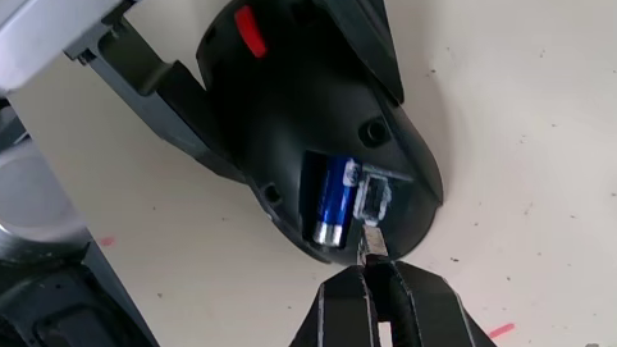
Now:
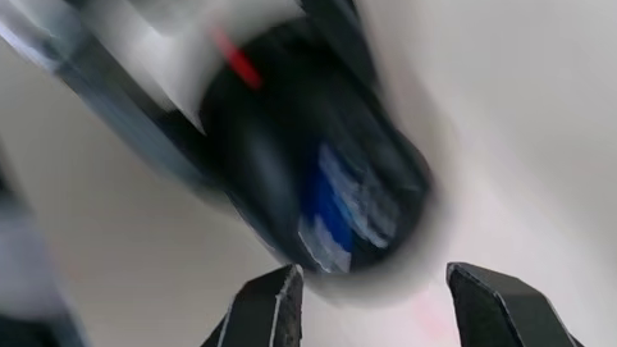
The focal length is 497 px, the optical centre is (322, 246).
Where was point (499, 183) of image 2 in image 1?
[518, 160]
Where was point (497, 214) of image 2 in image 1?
[513, 191]
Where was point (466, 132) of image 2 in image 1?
[489, 106]
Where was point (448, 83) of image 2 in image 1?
[474, 52]
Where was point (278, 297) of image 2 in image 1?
on the gripper
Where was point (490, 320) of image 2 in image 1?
on the gripper
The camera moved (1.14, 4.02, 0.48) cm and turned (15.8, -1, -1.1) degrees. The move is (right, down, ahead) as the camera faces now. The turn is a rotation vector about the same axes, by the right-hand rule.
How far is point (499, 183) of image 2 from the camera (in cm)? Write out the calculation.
Match in image 1: (518, 160)
Lens distortion: small
Corrected for the turn = (518, 160) rotated by (-15.8, 1, 1.1) degrees = (527, 302)
Shift in y = 302 − 183 = 119 px
Pixels from centre = 302 − 246 = 56 px
Depth = (focal length × move down − pixels from centre × move ahead) / shift = (497 × 4.02 − 56 × 0.48) / 119 = (1997.94 − 26.88) / 119 = 1971.06 / 119 = 16.6 cm
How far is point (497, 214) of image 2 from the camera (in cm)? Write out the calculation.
Match in image 1: (513, 191)
Lens distortion: small
Corrected for the turn = (513, 191) rotated by (-15.8, 1, 1.1) degrees = (524, 333)
Shift in y = 333 − 214 = 119 px
Pixels from centre = 333 − 246 = 87 px
Depth = (focal length × move down − pixels from centre × move ahead) / shift = (497 × 4.02 − 87 × 0.48) / 119 = (1997.94 − 41.76) / 119 = 1956.18 / 119 = 16.4 cm
